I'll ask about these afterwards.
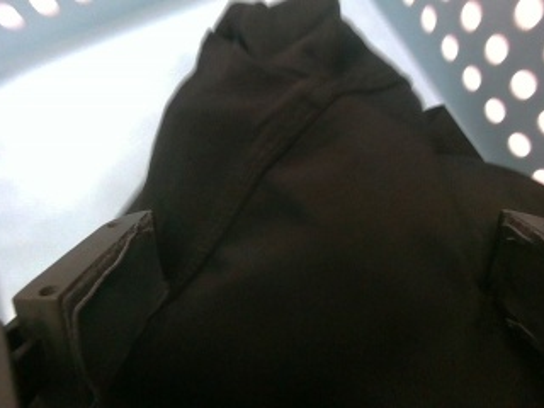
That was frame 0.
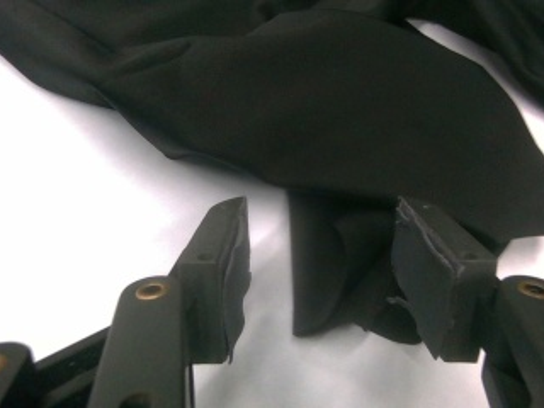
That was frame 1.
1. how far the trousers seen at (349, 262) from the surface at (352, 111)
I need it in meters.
0.051 m.
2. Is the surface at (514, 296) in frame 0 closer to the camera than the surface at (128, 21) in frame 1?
Yes.
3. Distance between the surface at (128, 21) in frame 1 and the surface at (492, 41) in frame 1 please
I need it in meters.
0.178 m.
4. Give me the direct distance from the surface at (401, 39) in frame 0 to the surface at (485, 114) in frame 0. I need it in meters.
0.052 m.
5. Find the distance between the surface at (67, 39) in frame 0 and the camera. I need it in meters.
0.163 m.
